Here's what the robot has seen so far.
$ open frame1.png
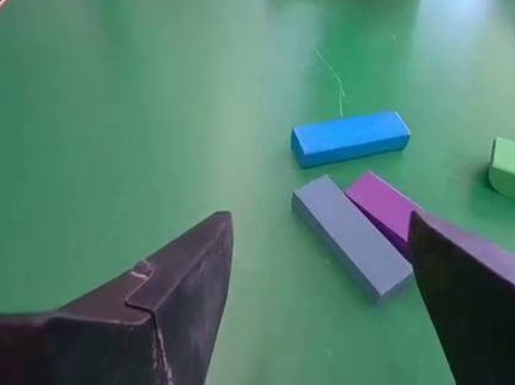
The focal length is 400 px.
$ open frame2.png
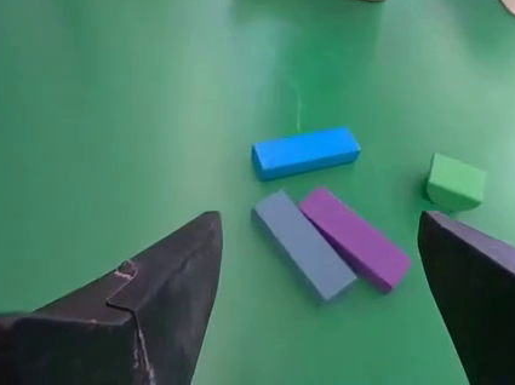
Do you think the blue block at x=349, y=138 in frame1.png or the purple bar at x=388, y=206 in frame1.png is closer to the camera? the purple bar
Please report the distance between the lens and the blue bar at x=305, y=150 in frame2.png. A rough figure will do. roughly 0.28 m
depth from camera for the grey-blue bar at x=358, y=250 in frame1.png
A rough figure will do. roughly 0.20 m
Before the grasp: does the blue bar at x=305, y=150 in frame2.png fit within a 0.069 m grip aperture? yes
